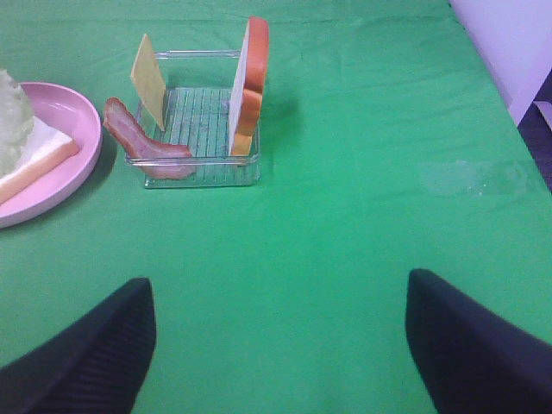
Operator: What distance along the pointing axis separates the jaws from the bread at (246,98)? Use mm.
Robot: 318
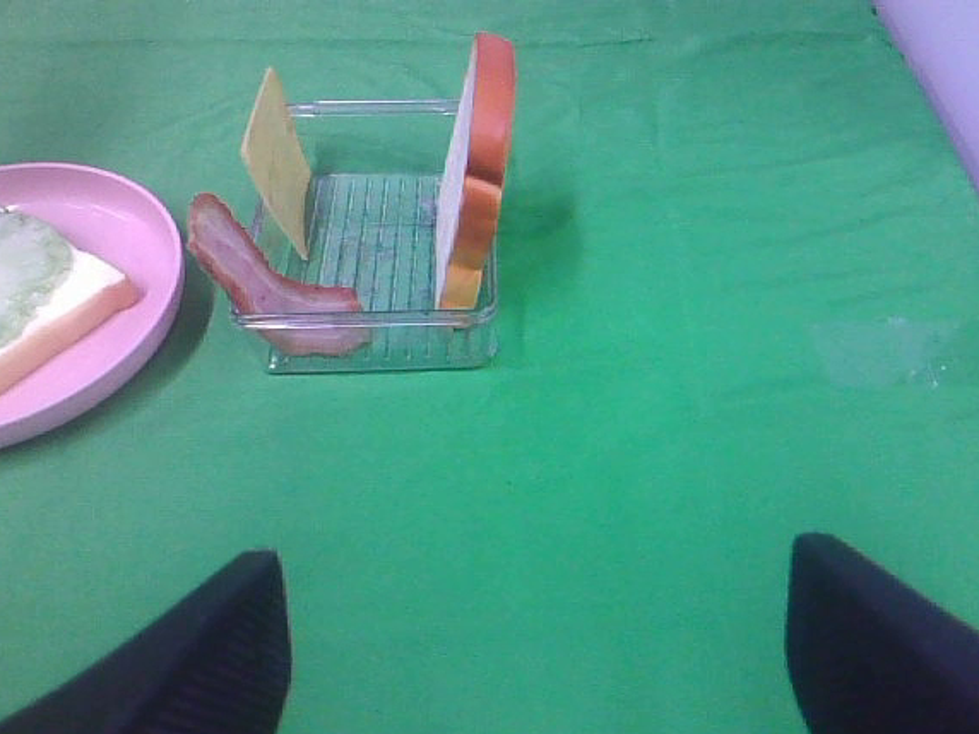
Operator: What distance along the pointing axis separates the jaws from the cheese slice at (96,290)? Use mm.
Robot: 360
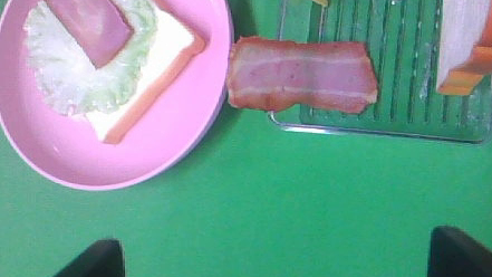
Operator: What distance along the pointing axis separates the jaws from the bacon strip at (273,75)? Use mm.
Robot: 231
